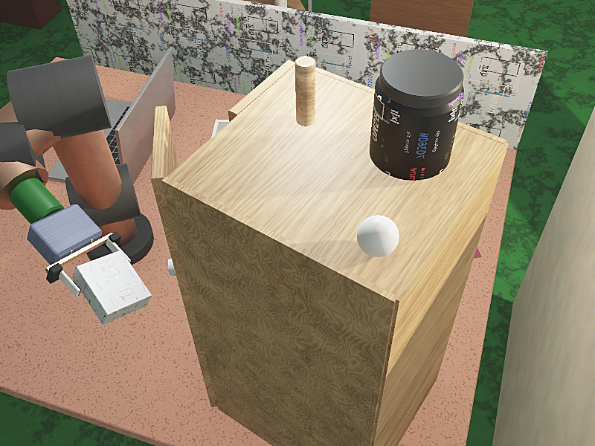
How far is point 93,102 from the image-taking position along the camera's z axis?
2.958 feet

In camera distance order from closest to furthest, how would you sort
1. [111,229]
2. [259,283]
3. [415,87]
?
[415,87] < [259,283] < [111,229]

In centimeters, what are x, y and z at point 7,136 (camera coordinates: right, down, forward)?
(-39.8, -11.9, 88.0)

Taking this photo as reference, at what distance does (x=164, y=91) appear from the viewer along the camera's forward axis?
1.526 meters

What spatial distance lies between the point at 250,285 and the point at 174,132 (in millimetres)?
950

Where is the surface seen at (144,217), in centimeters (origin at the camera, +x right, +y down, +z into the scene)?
(-32.5, -1.2, 136.1)

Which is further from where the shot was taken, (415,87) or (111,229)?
(111,229)

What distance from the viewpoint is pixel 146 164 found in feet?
4.987

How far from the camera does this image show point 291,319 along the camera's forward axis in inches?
28.50

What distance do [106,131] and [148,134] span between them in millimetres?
160

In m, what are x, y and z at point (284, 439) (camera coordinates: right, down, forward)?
(-0.020, 0.341, 1.007)

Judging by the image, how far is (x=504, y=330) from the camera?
190.1 cm

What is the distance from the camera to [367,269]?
0.607 m

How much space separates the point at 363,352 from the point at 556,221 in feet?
3.349

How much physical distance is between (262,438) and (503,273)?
1.223 m

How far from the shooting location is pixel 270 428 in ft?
3.321

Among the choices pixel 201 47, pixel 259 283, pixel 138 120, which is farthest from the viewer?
pixel 201 47

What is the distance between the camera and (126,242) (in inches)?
51.50

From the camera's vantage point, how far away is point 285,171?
69.7cm

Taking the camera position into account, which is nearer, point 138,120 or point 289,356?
point 289,356

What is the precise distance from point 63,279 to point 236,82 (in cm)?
110.4

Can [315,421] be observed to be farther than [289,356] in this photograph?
Yes

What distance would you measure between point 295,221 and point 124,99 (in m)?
1.181
